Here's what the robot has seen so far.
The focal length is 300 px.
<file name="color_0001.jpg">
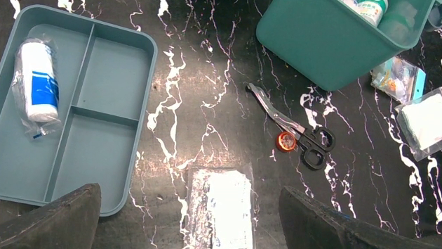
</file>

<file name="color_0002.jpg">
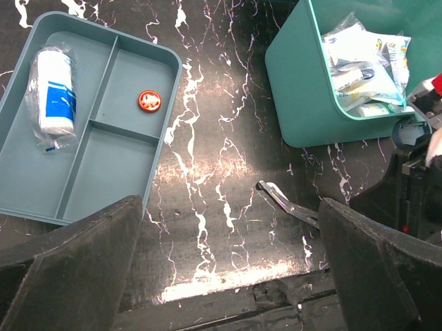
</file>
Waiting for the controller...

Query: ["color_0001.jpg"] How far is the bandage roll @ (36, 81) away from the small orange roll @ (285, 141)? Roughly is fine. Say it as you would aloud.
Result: Thirty centimetres
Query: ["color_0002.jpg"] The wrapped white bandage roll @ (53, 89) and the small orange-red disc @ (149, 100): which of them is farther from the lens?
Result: The small orange-red disc
